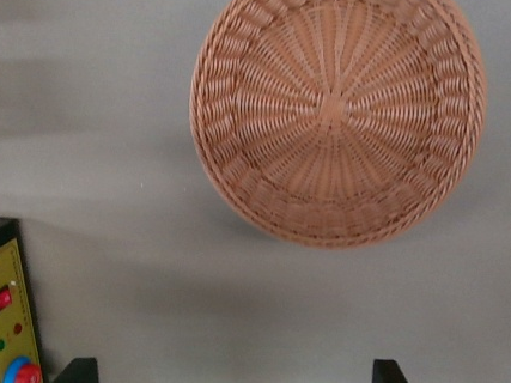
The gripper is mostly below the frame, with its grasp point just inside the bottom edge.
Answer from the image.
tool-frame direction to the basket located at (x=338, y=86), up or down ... Up
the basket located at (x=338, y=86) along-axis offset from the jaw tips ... 36.0cm
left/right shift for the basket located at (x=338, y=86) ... Right: 8.3cm
